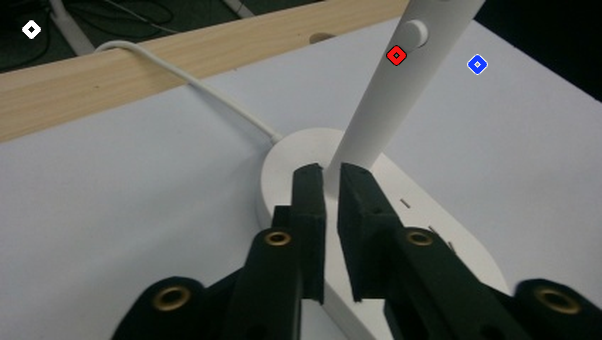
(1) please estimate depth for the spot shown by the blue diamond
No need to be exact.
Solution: Maybe 39 cm.
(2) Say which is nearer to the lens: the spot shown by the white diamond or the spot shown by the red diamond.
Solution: the spot shown by the red diamond
